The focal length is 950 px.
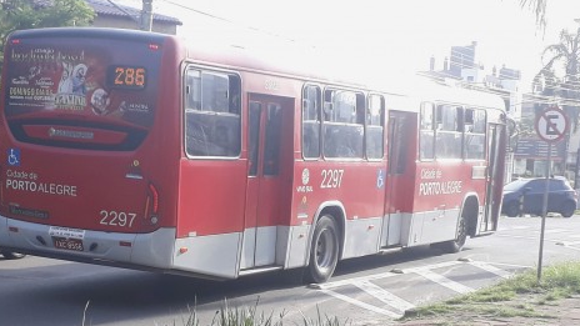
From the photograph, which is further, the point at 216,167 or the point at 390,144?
the point at 390,144

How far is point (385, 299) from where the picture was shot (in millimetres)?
13783

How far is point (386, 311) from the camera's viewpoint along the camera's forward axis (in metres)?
12.8

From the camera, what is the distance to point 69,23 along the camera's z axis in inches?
1028

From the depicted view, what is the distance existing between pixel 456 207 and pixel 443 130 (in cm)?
203

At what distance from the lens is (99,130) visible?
11247mm

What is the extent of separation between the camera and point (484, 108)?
20.7 meters

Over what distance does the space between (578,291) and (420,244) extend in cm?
478

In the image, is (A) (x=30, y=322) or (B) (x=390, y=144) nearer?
(A) (x=30, y=322)

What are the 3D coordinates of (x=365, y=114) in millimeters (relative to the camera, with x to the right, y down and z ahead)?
(1246, -803, 15581)

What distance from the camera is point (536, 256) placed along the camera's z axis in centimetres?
2066

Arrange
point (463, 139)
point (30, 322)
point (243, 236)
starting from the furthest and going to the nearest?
point (463, 139) → point (243, 236) → point (30, 322)

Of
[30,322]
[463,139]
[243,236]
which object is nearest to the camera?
[30,322]

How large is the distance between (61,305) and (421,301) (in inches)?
205

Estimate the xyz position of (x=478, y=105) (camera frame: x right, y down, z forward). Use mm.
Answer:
(4049, -1237, 20355)

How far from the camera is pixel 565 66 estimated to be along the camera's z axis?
55487 mm

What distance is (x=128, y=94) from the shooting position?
1110 cm

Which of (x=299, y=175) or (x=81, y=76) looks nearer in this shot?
(x=81, y=76)

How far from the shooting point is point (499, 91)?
5424 centimetres

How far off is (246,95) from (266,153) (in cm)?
105

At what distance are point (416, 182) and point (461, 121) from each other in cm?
275

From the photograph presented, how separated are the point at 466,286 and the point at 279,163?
4213 millimetres

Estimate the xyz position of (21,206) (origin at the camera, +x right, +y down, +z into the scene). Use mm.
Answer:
(-3319, 542, 11720)
